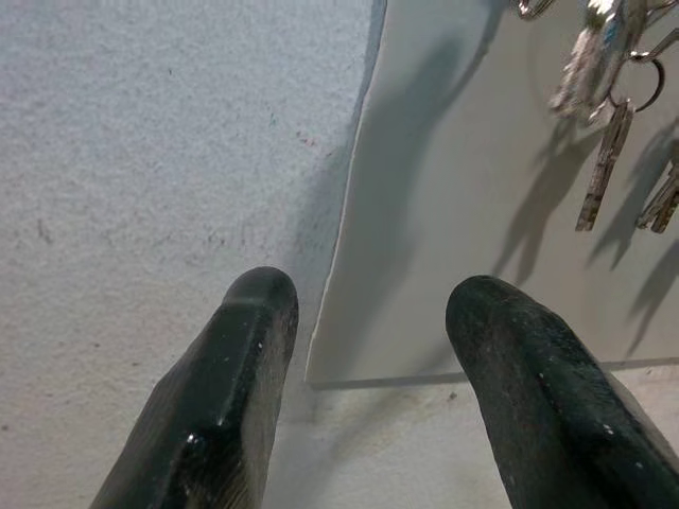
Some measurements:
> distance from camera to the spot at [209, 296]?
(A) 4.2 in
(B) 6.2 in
B
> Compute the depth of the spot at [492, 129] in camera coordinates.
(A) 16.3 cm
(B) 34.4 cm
A
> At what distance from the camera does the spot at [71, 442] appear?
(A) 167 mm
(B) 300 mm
A
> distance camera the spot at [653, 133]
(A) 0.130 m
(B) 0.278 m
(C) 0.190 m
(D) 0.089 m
C
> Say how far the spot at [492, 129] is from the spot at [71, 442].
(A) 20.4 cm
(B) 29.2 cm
A
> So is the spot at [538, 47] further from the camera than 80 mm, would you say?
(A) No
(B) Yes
B
